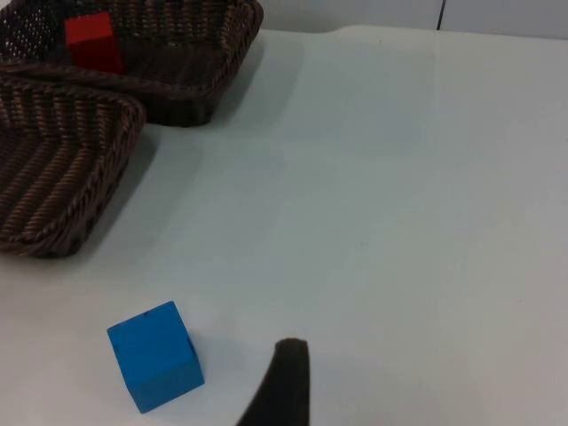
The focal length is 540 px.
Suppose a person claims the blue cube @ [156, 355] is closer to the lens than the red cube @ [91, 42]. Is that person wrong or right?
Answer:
right
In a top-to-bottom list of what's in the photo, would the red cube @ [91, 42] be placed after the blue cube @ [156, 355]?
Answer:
no
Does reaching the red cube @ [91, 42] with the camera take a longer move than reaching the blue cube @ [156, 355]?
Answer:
yes
